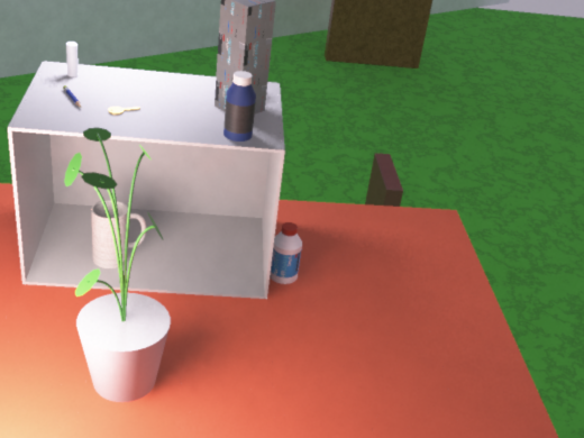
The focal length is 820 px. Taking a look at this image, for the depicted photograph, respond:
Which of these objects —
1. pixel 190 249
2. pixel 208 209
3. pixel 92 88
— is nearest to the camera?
pixel 92 88

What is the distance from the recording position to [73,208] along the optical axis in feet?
5.751

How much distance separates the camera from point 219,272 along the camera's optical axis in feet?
5.311

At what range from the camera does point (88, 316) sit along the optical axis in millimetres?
1278

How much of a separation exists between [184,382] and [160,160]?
0.542 metres

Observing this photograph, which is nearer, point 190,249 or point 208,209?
point 190,249

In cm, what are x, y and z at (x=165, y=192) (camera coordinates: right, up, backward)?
(-27.0, 5.6, -176.0)

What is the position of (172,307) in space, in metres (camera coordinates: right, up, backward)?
(-0.222, -0.164, -1.520)

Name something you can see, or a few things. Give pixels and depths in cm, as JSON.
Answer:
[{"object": "mug", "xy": [103, 234], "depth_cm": 154.6}, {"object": "box", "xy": [244, 43], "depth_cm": 140.6}, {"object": "bottle", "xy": [285, 255], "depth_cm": 158.3}, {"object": "cylinder", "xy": [72, 58], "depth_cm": 153.0}]

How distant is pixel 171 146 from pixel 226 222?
7.99 inches

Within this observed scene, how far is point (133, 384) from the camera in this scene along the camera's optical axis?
128.0 centimetres

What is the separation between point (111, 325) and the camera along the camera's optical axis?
1.266 m

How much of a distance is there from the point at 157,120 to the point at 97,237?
0.894ft

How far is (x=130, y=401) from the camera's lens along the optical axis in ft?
4.290

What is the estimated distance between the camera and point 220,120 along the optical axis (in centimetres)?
146.9

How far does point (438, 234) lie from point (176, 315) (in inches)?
25.84

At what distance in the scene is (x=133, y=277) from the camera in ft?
5.159

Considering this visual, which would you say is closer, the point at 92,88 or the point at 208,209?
the point at 92,88
